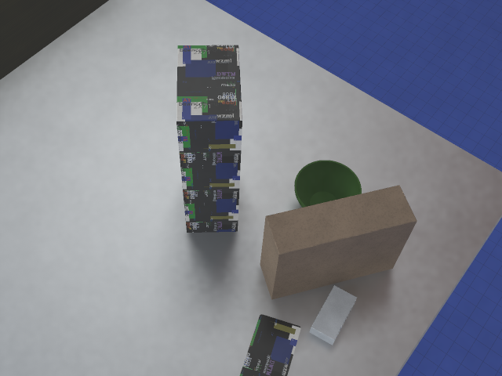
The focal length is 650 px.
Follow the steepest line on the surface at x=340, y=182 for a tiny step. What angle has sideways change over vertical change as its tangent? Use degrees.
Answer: 35
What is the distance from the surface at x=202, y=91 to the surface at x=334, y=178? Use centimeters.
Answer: 29
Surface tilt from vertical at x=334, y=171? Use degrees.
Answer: 24
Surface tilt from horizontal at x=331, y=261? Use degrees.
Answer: 90
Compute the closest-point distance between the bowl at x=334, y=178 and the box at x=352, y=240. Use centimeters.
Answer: 2
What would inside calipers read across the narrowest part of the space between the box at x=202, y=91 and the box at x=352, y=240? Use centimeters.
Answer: 6
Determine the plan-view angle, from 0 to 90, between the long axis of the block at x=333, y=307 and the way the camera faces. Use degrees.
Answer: 27
